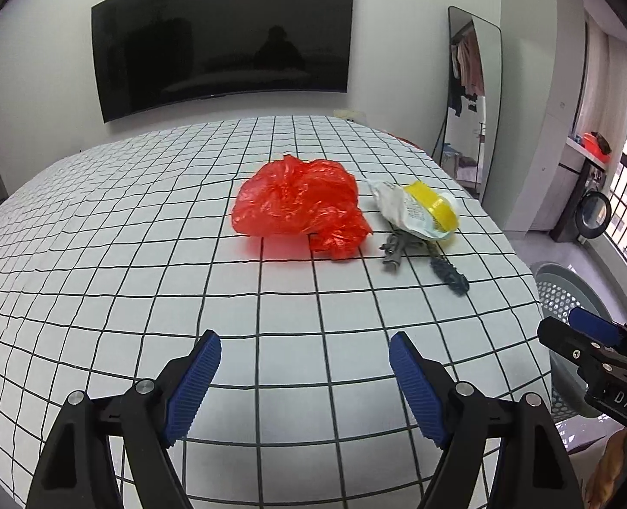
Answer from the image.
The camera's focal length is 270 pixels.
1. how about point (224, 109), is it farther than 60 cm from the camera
yes
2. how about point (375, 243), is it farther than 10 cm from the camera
yes
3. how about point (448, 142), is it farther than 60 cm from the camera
yes
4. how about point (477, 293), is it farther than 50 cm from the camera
no
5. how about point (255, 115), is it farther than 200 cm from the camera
no
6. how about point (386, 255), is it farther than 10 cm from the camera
yes
